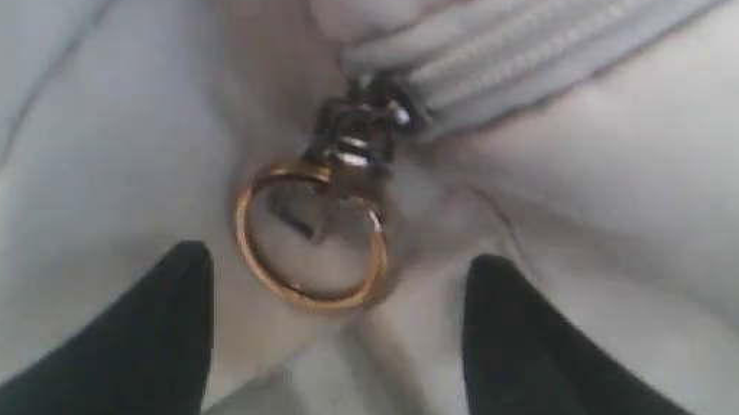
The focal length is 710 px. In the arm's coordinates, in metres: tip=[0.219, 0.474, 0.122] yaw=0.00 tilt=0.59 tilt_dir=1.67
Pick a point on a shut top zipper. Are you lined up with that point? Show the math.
Shut top zipper: pixel (600, 10)
Spot straight below the gripper: (334, 300)
Gap right in the image: about 0.035 m
Gap up in the image: about 0.037 m
Image right, in the arm's axes = (cos(yaw), sin(yaw)) = (cos(0.00), sin(0.00)) = (1.000, 0.000)
Image up, in the arm's axes = (-sin(yaw), cos(yaw)) = (0.000, 1.000)
Move = gap right * image right + gap up * image up = 0.035 * (1.000, 0.000) + 0.037 * (0.000, 1.000) = (0.035, 0.037) m
Goal = tip + move = (0.219, 0.474) + (0.035, 0.037) = (0.254, 0.511) m
Distance to move = sqrt(0.035^2 + 0.037^2) = 0.051 m
Lined up (within 0.02 m)? 0.051 >= 0.02, so no
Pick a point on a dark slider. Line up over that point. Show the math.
Dark slider: pixel (362, 133)
Spot straight below the gripper: (334, 300)
Gap right in the image: about 0.005 m
Gap up in the image: about 0.024 m
Image right, in the arm's axes = (cos(yaw), sin(yaw)) = (cos(0.00), sin(0.00)) = (1.000, 0.000)
Image up, in the arm's axes = (-sin(yaw), cos(yaw)) = (0.000, 1.000)
Move = gap right * image right + gap up * image up = 0.005 * (1.000, 0.000) + 0.024 * (0.000, 1.000) = (0.005, 0.024) m
Goal = tip + move = (0.219, 0.474) + (0.005, 0.024) = (0.224, 0.498) m
Distance to move = sqrt(0.005^2 + 0.024^2) = 0.025 m
Lined up before moving (within 0.02 m)? 0.025 >= 0.02, so no
